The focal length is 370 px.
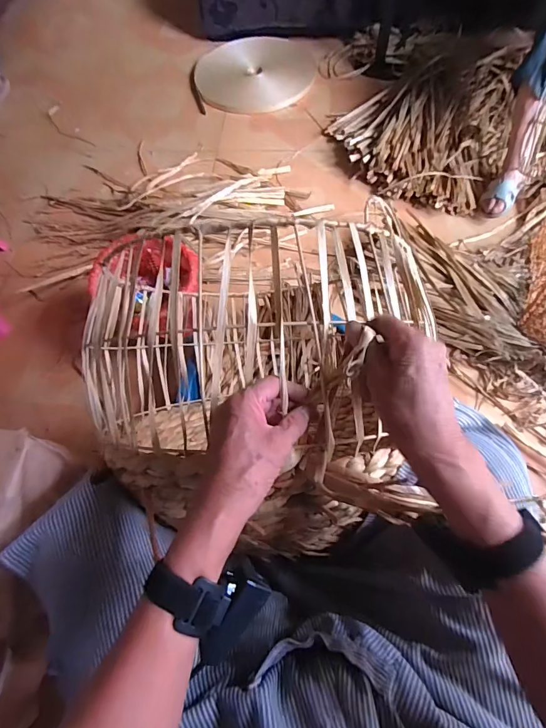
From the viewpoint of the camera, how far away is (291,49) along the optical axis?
1535 millimetres

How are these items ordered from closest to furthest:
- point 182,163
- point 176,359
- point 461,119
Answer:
1. point 176,359
2. point 461,119
3. point 182,163

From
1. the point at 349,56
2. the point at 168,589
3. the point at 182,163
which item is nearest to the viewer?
the point at 168,589

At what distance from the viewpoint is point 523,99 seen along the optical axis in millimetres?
1018

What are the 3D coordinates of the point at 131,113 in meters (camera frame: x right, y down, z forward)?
(-0.550, -0.972, 1.429)

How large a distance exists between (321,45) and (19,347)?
5.406ft

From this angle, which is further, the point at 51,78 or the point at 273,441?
the point at 51,78

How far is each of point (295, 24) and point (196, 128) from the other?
2.167 ft

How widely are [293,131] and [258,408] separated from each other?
52.87 inches

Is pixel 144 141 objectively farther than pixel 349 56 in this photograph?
No

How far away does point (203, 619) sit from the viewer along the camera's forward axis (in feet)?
0.862

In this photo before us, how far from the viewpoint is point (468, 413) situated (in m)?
0.428

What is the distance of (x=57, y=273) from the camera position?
1.136m

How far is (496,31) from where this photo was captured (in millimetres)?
1371

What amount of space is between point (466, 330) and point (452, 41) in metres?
1.294

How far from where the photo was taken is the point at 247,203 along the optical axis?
116.1cm

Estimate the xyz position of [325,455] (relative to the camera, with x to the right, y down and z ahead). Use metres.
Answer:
(0.053, 0.091, 0.367)

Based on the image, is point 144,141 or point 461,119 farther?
point 144,141

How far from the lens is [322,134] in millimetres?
1325

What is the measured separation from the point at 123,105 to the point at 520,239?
4.953 ft

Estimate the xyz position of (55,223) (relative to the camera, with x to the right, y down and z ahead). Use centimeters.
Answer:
(-71.8, -46.4, 121.7)

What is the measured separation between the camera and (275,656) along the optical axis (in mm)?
357

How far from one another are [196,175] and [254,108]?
0.417m
